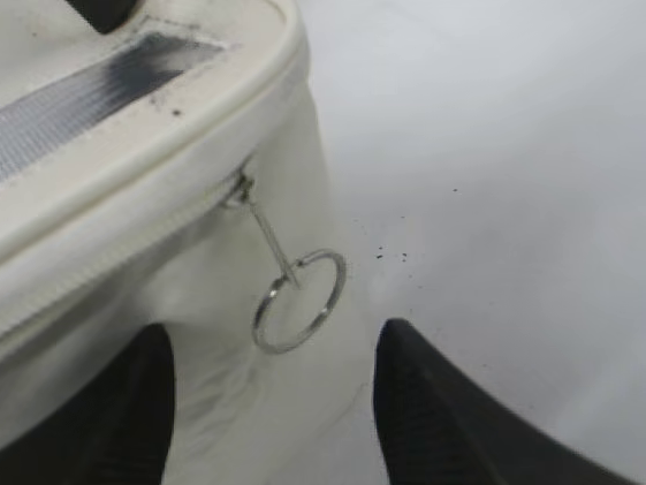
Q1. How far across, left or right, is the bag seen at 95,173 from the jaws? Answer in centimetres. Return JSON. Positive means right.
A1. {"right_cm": -3.2}

